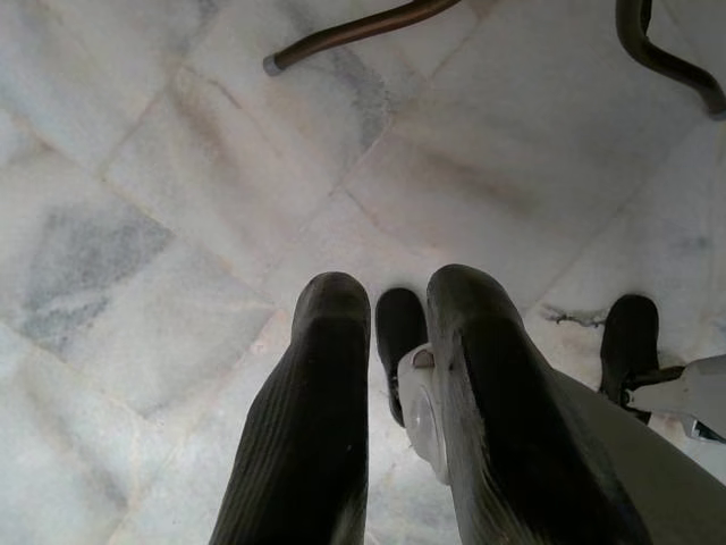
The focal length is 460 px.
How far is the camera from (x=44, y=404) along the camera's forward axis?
0.662 meters

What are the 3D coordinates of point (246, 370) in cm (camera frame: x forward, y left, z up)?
(65.6, 17.0, -14.1)

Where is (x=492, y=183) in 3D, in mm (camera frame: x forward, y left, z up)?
(646, -176, 122)

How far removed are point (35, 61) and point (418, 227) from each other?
57.0 centimetres

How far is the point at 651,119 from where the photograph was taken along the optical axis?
63.1 cm

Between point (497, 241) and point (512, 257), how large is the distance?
0.099ft

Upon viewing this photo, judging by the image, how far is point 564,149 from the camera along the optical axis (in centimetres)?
63.9

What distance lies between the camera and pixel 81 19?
0.623 metres

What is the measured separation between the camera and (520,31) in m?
0.626

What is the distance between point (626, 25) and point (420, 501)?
69.2cm

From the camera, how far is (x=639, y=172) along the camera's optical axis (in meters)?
0.637

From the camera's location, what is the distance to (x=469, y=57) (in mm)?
632

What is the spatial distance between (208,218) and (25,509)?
1.632 ft

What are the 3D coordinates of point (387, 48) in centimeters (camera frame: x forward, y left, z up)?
(63.1, -2.8, 30.5)

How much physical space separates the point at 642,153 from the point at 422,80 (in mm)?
321

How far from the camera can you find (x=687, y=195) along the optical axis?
2.091ft

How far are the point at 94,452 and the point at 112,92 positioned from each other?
0.510 meters

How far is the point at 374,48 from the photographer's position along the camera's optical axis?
0.631 m
